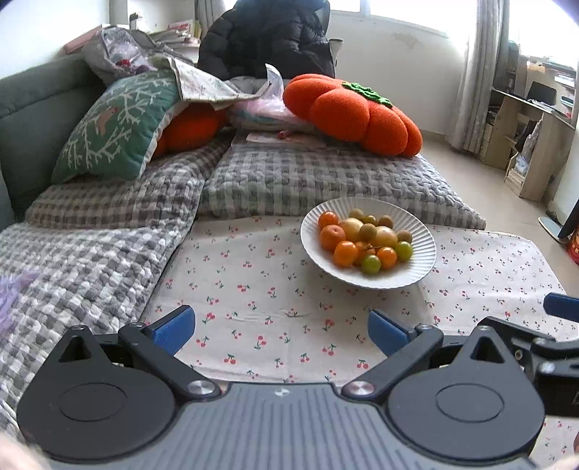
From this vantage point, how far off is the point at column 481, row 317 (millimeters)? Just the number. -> 312
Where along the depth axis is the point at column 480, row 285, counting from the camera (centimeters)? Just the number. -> 36.0
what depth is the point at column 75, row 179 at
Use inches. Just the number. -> 20.9
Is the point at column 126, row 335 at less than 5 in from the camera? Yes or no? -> yes
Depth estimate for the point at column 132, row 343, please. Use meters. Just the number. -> 0.077
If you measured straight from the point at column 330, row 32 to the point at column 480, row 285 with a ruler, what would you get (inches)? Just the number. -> 89.1
